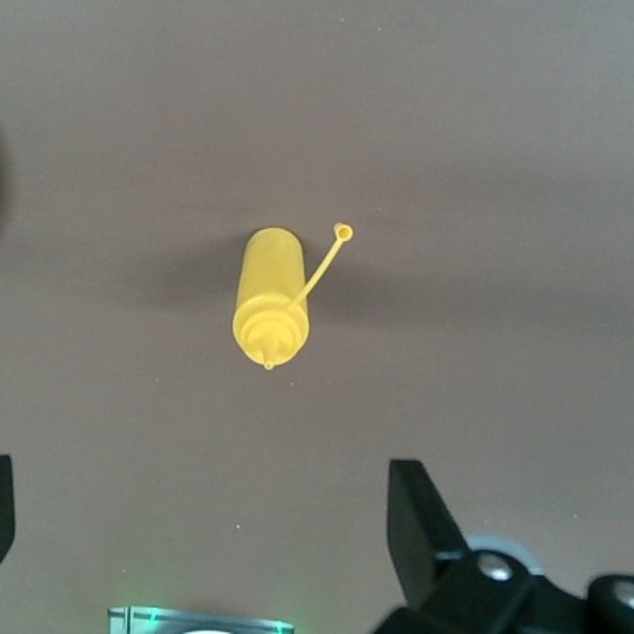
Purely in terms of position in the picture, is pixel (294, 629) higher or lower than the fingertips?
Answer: Lower
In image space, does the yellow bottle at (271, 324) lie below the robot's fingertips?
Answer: No
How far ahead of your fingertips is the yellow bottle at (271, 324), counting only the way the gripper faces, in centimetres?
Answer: 21.5cm
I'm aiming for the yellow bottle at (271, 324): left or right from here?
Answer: Right
